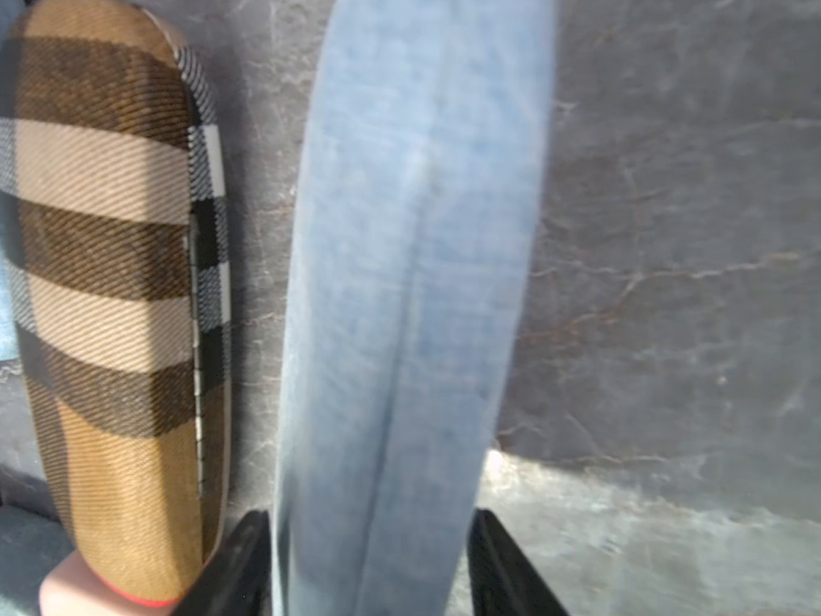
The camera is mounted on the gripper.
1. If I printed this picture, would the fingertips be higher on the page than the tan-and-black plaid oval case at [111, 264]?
No.
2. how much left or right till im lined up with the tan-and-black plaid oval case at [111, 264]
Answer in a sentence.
The left/right displacement of the tan-and-black plaid oval case at [111, 264] relative to the tool tip is 5.5 cm left.
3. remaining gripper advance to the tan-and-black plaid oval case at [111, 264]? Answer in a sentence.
Only counting the approach direction, the tan-and-black plaid oval case at [111, 264] is forward of the fingertip plane by 2.0 cm.
